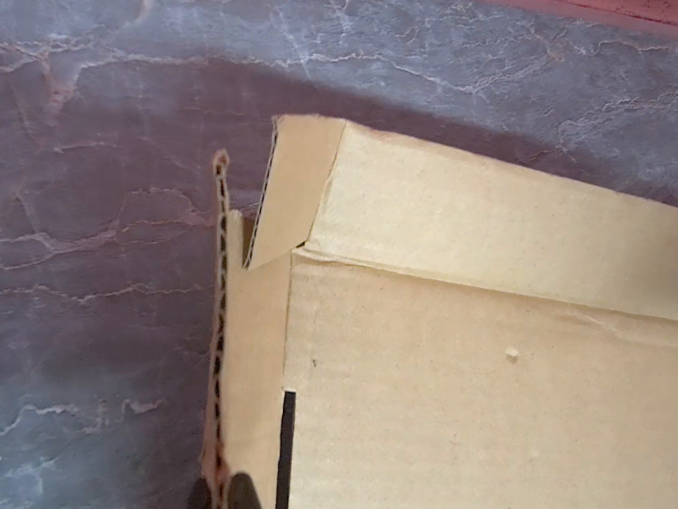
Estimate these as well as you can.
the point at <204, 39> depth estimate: 21.0 centimeters
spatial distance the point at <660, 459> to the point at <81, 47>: 31.9 centimeters
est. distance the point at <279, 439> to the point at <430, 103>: 18.4 centimeters
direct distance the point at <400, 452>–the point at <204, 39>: 19.0 centimeters
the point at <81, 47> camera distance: 17.8 centimeters
